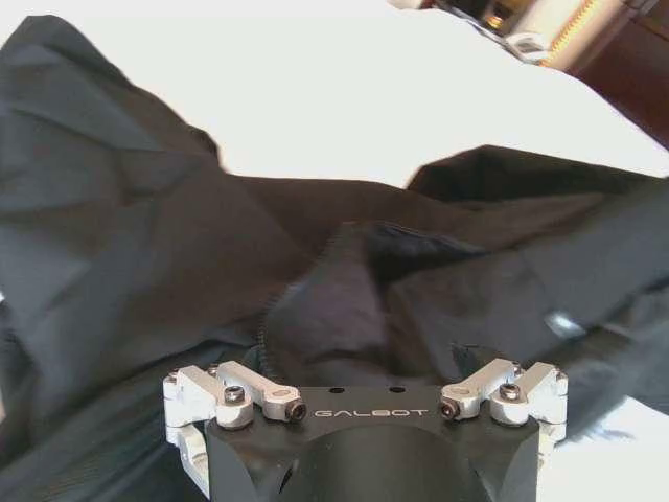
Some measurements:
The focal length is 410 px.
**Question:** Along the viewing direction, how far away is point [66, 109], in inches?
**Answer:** 10.5

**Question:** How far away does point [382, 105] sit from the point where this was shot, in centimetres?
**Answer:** 73.5

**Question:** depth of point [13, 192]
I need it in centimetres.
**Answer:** 23.5

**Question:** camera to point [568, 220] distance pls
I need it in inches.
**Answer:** 12.2

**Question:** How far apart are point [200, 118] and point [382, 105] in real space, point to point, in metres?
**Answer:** 0.377

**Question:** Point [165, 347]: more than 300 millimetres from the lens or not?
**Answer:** No

